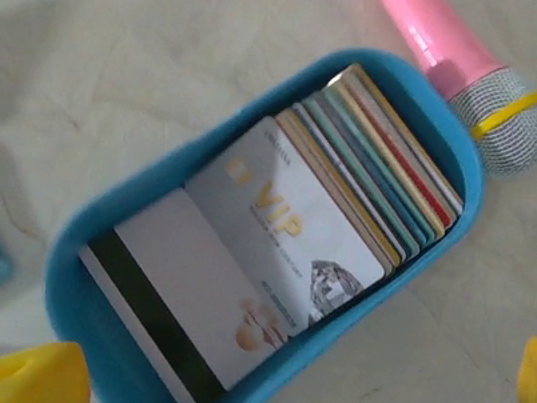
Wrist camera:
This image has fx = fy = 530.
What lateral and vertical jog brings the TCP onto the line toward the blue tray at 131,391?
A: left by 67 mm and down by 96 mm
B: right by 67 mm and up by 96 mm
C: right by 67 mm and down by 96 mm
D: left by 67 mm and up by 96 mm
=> A
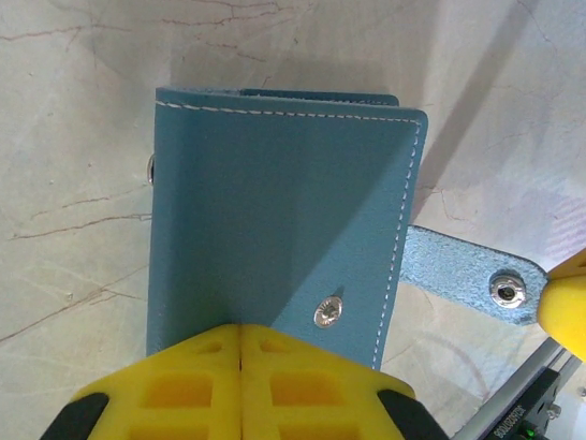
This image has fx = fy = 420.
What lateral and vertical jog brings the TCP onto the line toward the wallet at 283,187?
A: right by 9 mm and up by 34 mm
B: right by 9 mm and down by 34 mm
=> A
